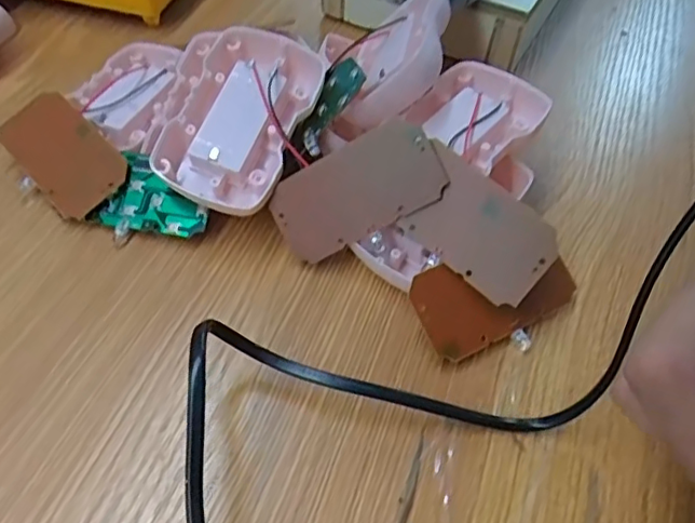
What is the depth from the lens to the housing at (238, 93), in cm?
28.4
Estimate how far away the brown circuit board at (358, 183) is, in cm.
26.2
